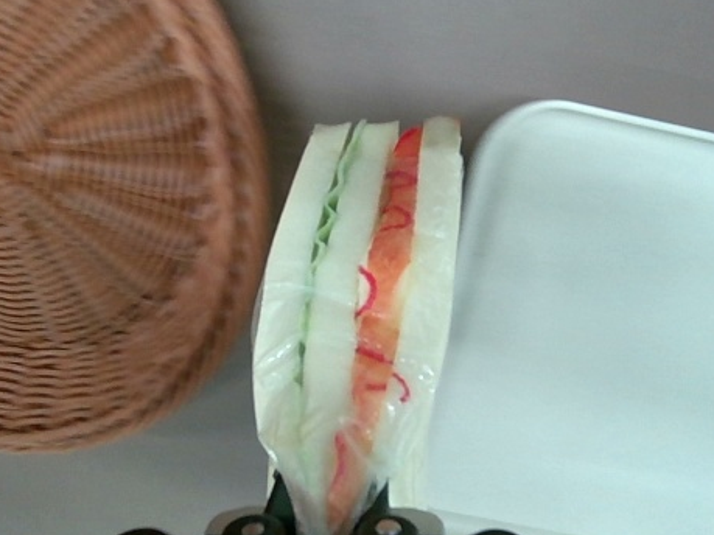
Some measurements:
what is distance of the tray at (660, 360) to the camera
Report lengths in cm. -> 31.0
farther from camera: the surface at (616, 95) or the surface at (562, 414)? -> surface at (562, 414)
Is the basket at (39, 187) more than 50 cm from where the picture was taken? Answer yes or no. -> No.
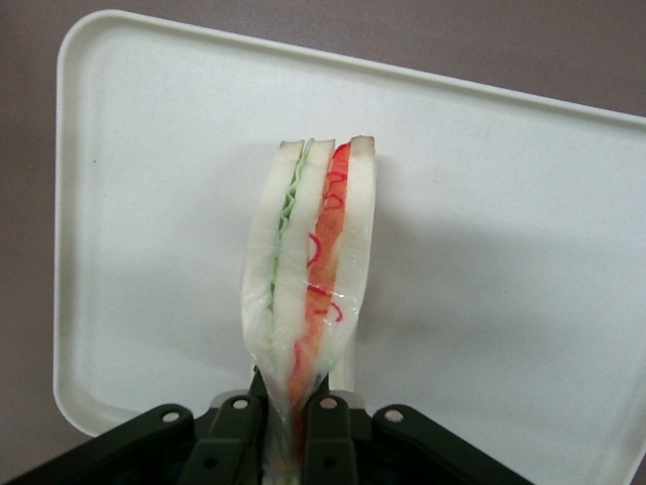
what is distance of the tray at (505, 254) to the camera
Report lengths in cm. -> 22.7
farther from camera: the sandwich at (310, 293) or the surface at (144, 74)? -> surface at (144, 74)
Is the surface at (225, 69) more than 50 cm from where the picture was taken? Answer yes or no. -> No.
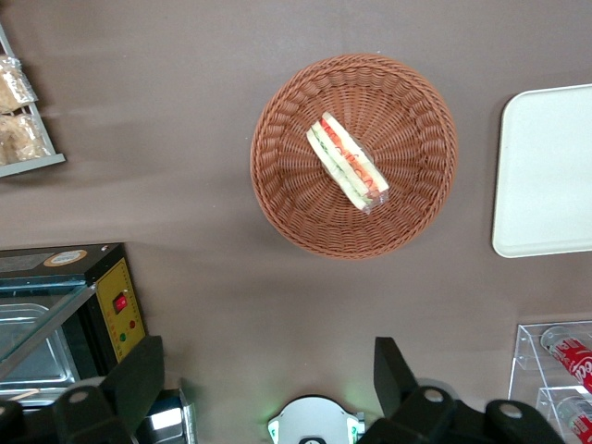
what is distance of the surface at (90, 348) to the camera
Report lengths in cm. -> 53.3
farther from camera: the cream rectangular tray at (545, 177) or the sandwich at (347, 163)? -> cream rectangular tray
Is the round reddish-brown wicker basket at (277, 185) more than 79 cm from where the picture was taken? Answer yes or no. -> No.
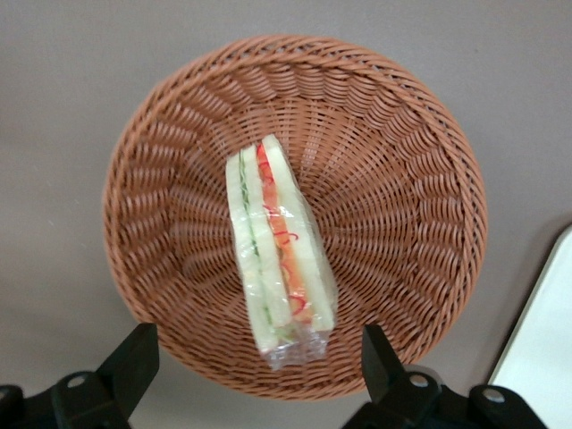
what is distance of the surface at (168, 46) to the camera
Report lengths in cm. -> 28.3
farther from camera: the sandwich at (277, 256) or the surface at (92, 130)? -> surface at (92, 130)
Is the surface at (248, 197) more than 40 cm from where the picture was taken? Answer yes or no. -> No.
